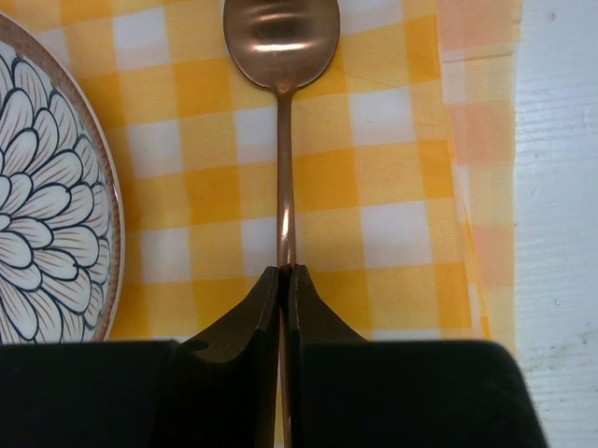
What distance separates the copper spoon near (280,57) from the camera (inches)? ~6 in
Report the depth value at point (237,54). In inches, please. ~6 in
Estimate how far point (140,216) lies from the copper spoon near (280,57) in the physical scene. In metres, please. ~0.10 m
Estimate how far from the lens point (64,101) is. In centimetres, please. ~15 cm
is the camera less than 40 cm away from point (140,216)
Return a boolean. true
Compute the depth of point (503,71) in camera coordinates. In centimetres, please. ~15 cm
